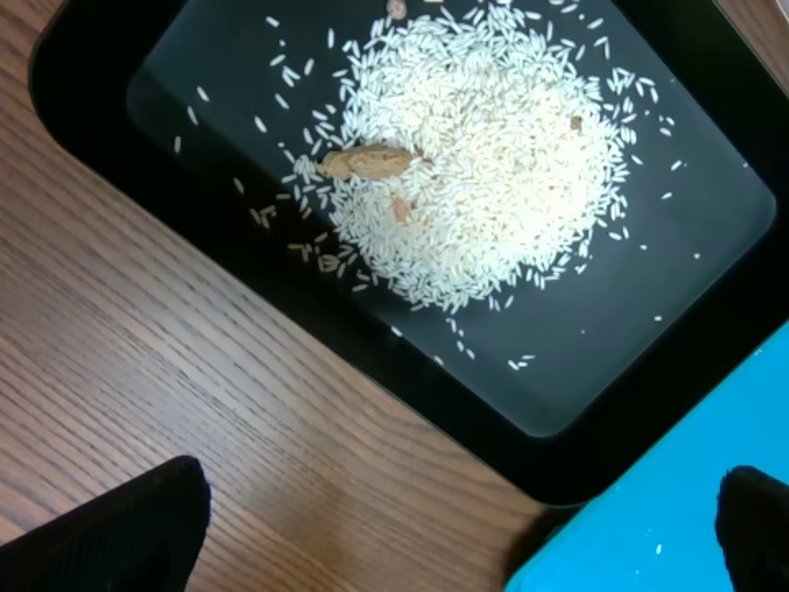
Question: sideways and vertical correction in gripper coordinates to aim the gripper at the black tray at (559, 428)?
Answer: 1.9 in right, 4.3 in down

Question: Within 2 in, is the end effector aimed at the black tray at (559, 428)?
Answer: no

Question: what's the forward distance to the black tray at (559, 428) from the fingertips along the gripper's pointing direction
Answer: 5.7 in

